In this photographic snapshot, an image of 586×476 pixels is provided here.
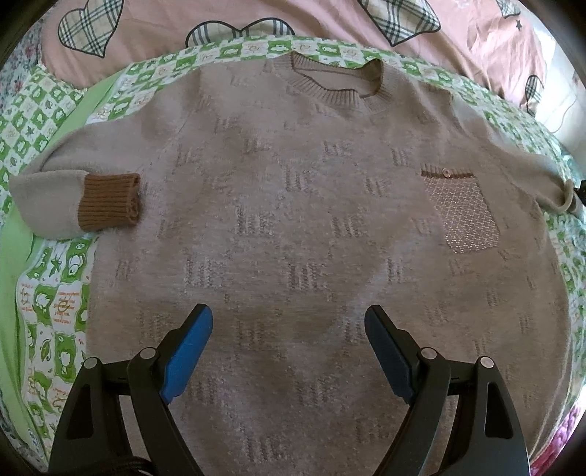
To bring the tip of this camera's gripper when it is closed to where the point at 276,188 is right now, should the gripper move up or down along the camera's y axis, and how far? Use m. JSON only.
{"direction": "up", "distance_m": 0.077}

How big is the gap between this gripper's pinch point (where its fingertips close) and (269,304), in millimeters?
11

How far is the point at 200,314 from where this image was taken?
9.6cm

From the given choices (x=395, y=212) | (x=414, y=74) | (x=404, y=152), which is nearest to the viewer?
(x=395, y=212)

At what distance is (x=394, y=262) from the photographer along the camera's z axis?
145 mm

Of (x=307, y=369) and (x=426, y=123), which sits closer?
(x=307, y=369)

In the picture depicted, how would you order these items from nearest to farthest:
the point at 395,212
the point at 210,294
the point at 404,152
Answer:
the point at 210,294 < the point at 395,212 < the point at 404,152

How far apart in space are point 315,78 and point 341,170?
157 millimetres

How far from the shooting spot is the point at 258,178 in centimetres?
16.4

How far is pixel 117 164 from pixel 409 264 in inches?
11.82

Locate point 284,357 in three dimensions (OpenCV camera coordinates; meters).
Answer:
(-0.002, 0.063, 0.117)

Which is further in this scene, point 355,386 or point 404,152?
point 404,152

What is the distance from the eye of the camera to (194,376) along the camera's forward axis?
0.352ft

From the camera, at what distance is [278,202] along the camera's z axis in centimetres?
15.7

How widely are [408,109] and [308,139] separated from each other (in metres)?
0.151

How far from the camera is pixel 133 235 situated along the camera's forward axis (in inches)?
5.71

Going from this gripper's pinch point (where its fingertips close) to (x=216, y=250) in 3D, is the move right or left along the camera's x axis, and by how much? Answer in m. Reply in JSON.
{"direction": "left", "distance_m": 0.046}

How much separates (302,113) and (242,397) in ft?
0.795

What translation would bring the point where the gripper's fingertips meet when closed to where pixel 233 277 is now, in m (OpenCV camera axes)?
(-0.034, -0.015, 0.005)

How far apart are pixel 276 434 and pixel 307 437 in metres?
0.018

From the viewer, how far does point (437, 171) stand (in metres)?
0.183

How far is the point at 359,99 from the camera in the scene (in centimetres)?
21.1

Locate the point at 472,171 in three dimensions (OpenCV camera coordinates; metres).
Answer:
(0.208, -0.084, 0.181)

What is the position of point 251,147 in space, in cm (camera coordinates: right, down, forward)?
(-3.0, -8.3, 17.6)

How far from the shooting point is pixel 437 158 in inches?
7.35

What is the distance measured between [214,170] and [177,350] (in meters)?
0.140
